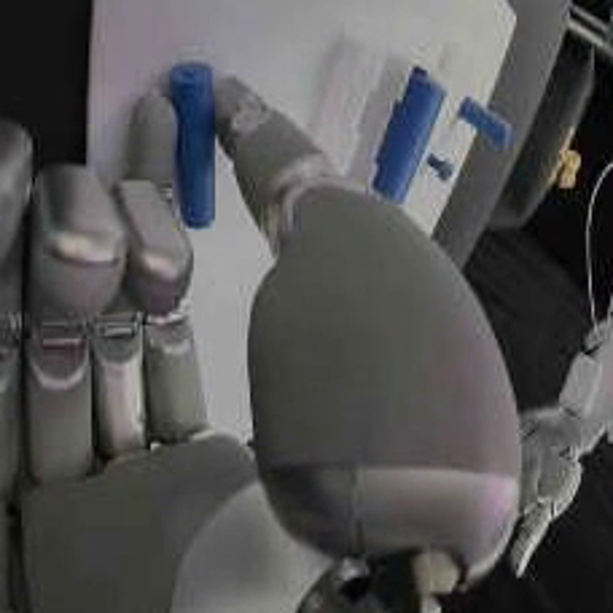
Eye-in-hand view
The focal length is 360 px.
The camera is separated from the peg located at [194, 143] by 0.114 m.
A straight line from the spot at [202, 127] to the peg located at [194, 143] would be 0.006 m long.
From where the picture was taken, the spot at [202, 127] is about 0.111 m away.
